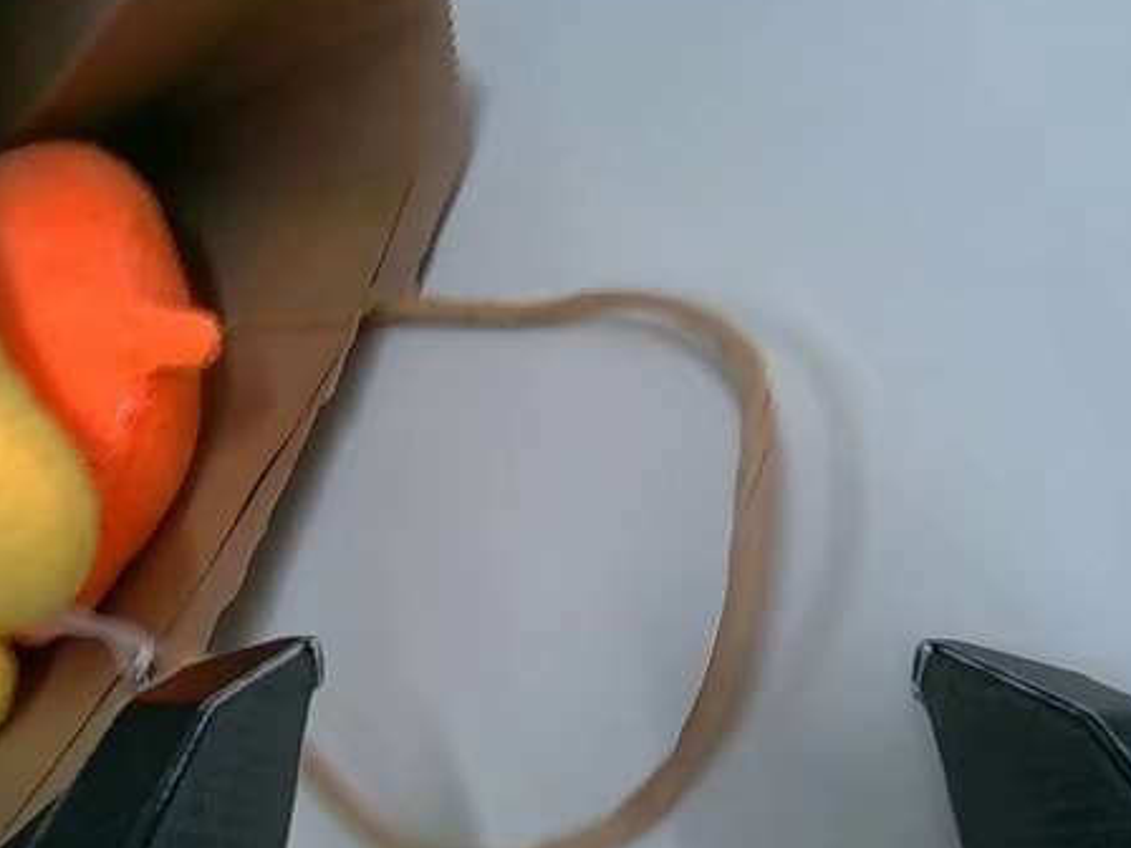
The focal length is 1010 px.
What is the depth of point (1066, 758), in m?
0.07
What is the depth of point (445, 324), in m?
0.18
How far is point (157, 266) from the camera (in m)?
0.17
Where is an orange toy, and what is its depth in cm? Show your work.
Pixel: (94, 344)
Endpoints: (24, 151), (166, 515)
Apparent span = sqrt((166 - 24)**2 + (515 - 151)**2) = 391 px
Physical span ~ 6.7 cm
Distance from the camera = focal length * physical span / apparent span = 1010 * 6.7 / 391 = 17.3 cm
